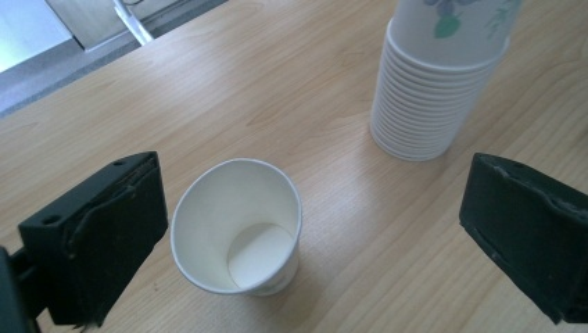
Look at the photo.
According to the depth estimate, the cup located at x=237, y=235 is 237 millimetres from the camera.
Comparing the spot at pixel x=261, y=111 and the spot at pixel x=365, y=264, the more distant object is the spot at pixel x=261, y=111.
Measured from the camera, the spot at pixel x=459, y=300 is 197 millimetres away.
